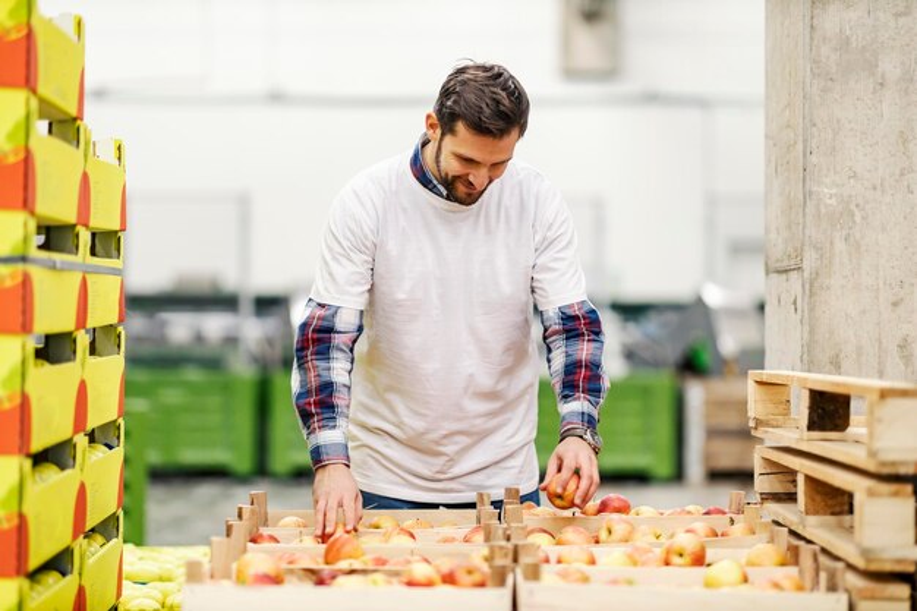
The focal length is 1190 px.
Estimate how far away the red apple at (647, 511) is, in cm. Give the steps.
Opposite edges: (631, 511), (659, 511)
Actual span ≈ 6.4 cm
Span in the image = 659 - 631 = 28 px
Distance from the camera = focal length · actual span / span in the image = 1190 · 6.4 / 28 = 272.0 cm
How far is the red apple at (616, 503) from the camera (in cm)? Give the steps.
Opposite edges: (599, 503), (631, 505)
Actual span ≈ 7.3 cm
Span in the image = √((631 - 599)² + (505 - 503)²) = 32 px
Distance from the camera = focal length · actual span / span in the image = 1190 · 7.3 / 32 = 271.5 cm
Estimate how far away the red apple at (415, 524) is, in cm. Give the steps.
Opposite edges: (401, 526), (430, 523)
Actual span ≈ 6.2 cm
Span in the image = √((430 - 401)² + (526 - 523)²) = 29 px
Distance from the camera = focal length · actual span / span in the image = 1190 · 6.2 / 29 = 254.4 cm
